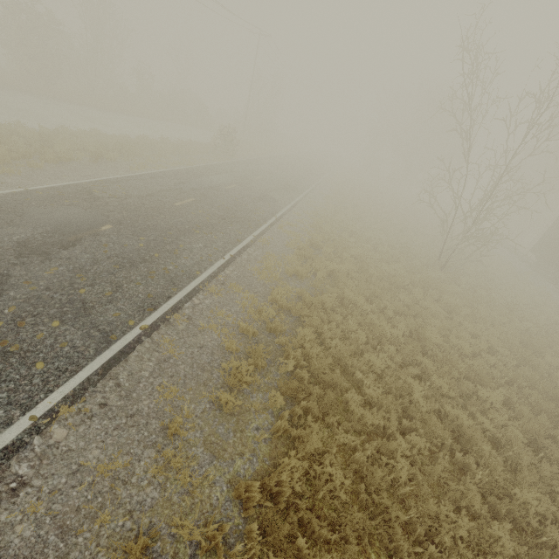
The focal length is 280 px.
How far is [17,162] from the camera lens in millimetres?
11719

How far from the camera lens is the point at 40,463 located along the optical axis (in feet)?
12.9

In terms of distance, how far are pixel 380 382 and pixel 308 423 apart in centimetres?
277

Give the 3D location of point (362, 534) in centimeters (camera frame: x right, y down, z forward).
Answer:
(136, 415, 455)

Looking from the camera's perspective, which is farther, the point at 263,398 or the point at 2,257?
the point at 2,257

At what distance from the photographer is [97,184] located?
1179 cm

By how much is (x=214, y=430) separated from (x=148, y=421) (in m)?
1.15

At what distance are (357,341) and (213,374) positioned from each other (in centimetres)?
427

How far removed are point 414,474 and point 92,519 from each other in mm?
5590

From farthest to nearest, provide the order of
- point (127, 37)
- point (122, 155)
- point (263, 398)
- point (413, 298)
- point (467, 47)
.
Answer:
point (127, 37) → point (122, 155) → point (467, 47) → point (413, 298) → point (263, 398)

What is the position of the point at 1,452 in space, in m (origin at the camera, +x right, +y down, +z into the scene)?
(-3.79, 2.35, 3.81)

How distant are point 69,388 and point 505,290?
21.5 m

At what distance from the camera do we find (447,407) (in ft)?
22.2

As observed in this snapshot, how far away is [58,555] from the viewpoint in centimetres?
330

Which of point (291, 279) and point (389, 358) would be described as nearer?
point (389, 358)

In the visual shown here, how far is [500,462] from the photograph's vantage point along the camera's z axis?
21.0ft

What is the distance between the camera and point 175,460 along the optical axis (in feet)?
14.7

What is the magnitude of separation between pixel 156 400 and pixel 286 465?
101 inches

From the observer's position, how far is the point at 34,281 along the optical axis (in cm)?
627

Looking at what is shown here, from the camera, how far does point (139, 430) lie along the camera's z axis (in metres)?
4.68

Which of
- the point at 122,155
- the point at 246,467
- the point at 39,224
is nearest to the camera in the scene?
the point at 246,467

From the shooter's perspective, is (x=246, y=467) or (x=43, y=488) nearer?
(x=43, y=488)
